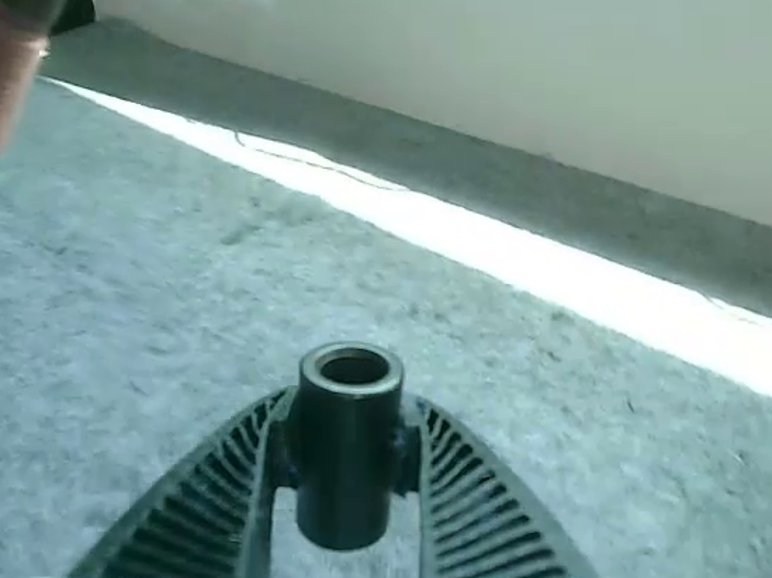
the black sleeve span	38 millimeters
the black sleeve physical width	21 millimeters
